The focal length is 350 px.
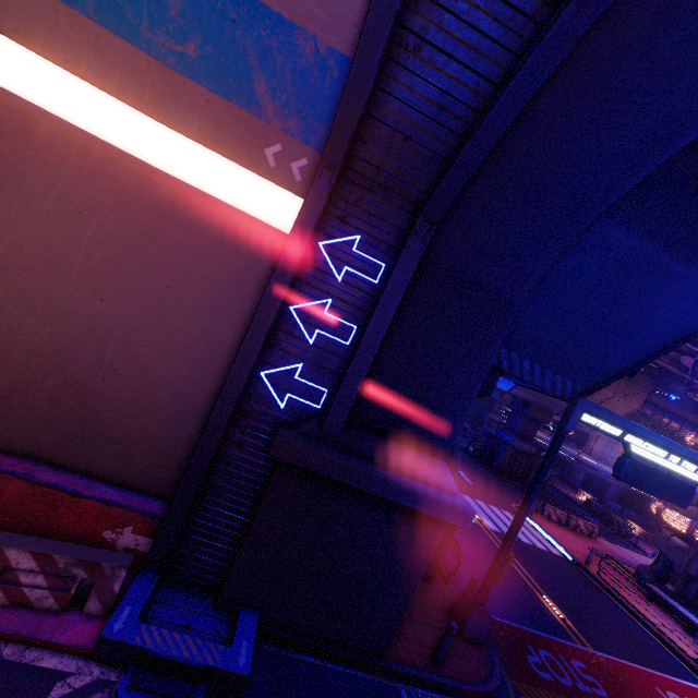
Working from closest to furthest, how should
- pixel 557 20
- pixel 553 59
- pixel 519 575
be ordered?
pixel 557 20
pixel 553 59
pixel 519 575

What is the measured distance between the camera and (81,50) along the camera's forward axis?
5883 millimetres

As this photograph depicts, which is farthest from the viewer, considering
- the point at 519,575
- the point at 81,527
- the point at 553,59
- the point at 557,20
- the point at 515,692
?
the point at 519,575

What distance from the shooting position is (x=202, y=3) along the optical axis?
18.0 feet

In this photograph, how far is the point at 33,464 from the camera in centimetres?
697

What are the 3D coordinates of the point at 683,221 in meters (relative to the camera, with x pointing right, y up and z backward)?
(7.34, 2.79, -7.67)

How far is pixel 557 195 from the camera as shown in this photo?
253 inches

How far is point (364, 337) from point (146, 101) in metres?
5.84

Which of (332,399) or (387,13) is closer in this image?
(387,13)

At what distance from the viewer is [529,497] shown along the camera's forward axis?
963 cm

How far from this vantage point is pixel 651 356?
9641mm

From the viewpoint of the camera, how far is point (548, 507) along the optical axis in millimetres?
25219

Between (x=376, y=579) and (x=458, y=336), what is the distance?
5.51 m

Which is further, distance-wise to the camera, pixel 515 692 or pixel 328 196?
pixel 515 692

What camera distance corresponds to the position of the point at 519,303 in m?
7.67

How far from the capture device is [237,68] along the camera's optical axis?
237 inches

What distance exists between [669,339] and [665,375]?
89.5ft

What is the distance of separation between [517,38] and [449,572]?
13563mm

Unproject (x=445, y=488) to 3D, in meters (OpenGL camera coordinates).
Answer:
(2.07, -2.98, -7.49)

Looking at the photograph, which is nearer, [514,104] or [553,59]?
[553,59]

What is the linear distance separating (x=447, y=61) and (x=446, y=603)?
518 inches

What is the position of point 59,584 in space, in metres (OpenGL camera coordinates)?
(-4.86, -3.95, -5.86)

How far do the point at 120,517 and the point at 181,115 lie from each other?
7.82 metres
